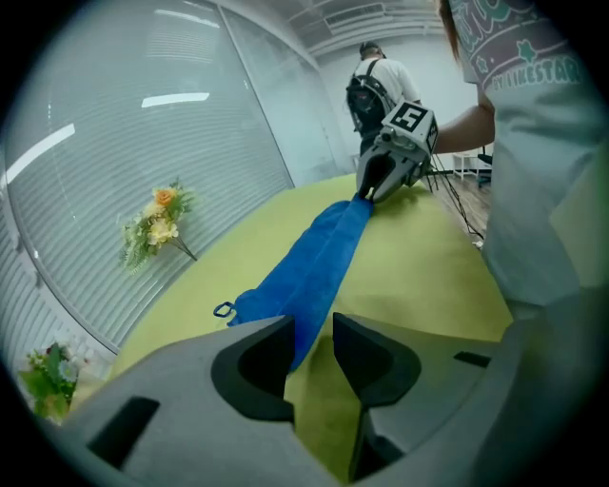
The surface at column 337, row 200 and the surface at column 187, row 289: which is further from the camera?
the surface at column 337, row 200
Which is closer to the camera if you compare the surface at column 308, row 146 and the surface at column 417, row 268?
the surface at column 417, row 268
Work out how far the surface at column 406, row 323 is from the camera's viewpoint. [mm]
95 mm
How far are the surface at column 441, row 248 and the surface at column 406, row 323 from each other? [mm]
106 mm
